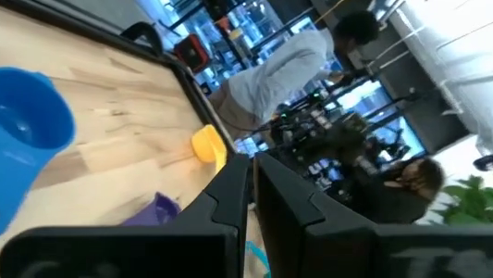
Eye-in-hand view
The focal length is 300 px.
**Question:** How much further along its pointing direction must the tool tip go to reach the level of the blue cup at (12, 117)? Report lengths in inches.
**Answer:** roughly 6.2 inches

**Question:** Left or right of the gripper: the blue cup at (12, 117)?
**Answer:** left

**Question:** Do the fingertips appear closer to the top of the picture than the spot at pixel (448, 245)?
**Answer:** yes

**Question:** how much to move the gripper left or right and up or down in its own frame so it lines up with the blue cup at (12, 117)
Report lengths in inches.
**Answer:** left: 8.0 inches, down: 1.6 inches

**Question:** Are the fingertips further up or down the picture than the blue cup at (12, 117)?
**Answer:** down

